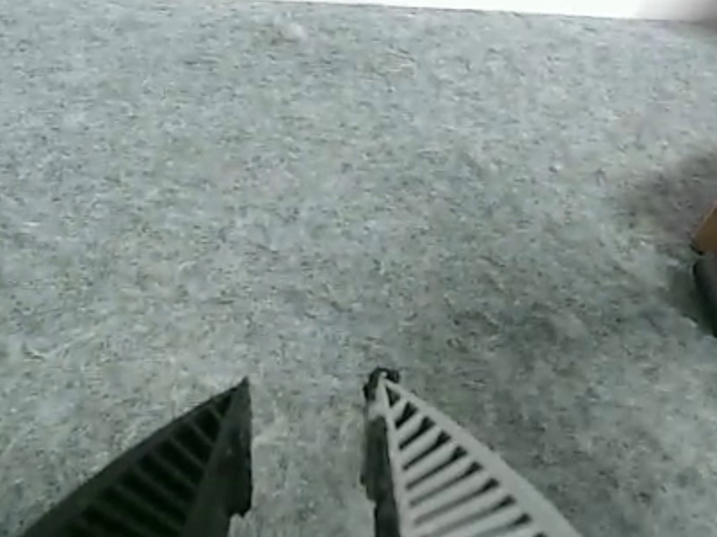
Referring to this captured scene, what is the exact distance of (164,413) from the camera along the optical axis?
22.1 cm

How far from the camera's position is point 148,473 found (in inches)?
4.16

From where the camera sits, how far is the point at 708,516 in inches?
9.52

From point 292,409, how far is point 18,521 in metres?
0.080

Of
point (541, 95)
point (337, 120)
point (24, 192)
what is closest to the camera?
point (24, 192)

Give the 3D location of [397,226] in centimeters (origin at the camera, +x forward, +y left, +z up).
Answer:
(31.4, -1.5, 1.6)

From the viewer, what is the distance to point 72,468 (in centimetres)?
20.2

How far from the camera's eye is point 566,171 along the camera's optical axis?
1.229ft

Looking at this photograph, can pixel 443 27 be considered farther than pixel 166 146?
Yes

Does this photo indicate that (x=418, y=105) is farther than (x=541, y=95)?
No

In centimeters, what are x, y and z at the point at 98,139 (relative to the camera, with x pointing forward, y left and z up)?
(31.0, 10.2, 5.1)

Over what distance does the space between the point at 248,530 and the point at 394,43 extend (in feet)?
0.981

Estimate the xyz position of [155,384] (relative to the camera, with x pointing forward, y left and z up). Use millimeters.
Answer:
(228, 59, -34)

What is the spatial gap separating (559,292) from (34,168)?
0.656 ft

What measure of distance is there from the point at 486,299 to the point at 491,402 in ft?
0.161

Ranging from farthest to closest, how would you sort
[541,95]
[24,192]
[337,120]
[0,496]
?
[541,95], [337,120], [24,192], [0,496]

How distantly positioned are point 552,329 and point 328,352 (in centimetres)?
8.6

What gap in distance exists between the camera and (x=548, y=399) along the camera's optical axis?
0.864ft

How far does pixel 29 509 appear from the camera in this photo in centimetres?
19.1

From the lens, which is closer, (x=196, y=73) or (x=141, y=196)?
(x=141, y=196)

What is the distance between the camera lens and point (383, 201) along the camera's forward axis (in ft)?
1.062

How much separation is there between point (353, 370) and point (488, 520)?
0.155 metres

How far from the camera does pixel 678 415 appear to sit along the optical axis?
272mm
